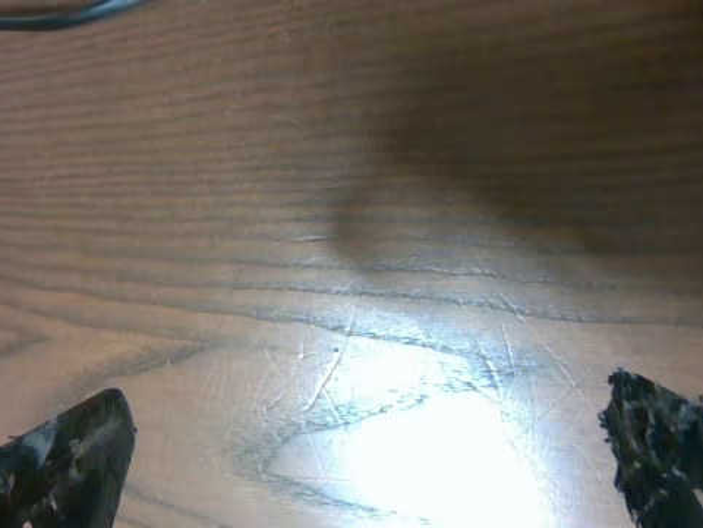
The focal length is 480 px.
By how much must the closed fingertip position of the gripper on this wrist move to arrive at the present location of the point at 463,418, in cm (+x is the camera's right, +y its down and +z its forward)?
(3.5, 1.5, 5.6)

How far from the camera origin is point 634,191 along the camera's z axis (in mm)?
126

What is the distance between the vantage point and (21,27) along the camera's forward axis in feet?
0.574

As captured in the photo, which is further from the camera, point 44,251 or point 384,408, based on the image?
point 44,251

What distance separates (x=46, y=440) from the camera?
7.1 centimetres

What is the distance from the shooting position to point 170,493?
0.192 m

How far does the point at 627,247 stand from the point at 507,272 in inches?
1.28

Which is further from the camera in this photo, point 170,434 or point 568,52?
point 170,434

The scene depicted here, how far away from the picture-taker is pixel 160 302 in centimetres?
17.7

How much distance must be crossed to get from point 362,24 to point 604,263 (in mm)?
98

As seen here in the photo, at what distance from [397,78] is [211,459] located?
153 millimetres

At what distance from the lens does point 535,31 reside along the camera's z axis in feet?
0.416

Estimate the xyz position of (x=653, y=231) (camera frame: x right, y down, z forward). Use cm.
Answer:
(8.2, -0.9, 12.6)

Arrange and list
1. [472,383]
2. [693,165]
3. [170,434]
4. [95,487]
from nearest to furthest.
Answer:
[95,487] < [693,165] < [472,383] < [170,434]

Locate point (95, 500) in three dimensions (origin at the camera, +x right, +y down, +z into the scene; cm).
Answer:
(-4.5, 4.2, 8.4)

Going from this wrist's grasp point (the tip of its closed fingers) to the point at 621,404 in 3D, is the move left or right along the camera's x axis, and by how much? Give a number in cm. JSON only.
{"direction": "right", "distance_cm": 5.1}

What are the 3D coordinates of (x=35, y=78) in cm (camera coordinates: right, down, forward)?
(-11.8, -6.9, 17.7)

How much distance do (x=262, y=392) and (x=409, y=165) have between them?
0.310 feet

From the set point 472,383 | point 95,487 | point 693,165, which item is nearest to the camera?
point 95,487

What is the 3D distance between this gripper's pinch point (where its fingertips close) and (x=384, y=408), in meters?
0.065

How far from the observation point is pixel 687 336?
0.420ft

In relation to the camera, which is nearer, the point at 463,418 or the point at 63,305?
the point at 463,418

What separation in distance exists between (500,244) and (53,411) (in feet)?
0.642

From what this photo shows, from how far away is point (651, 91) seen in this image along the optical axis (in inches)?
4.77

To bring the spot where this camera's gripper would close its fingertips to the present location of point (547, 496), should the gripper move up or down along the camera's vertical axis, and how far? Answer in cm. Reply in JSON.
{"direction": "down", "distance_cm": 3.8}

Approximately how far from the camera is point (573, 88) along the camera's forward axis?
126 millimetres

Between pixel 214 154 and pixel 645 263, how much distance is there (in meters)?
0.136
